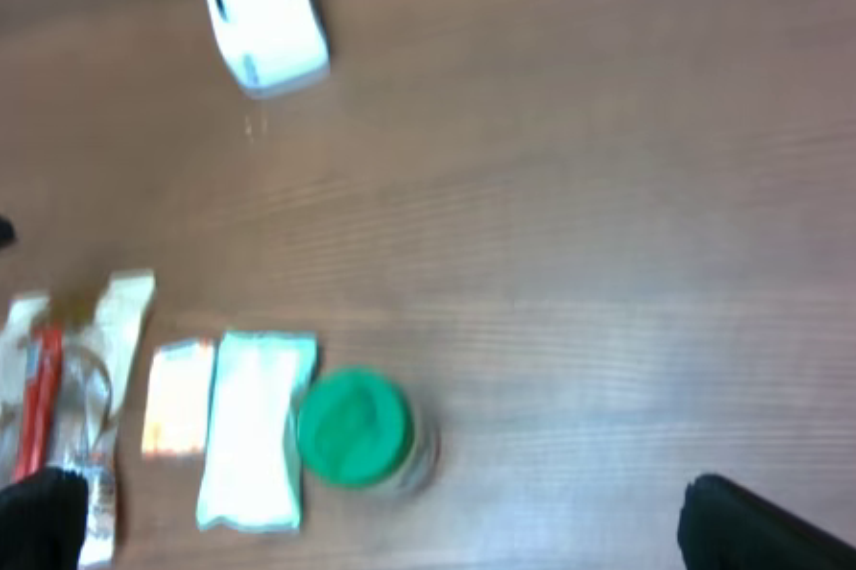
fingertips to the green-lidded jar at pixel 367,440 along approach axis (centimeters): 20.0
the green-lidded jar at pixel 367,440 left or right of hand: left
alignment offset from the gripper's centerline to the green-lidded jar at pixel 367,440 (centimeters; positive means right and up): [-1.1, -15.3]
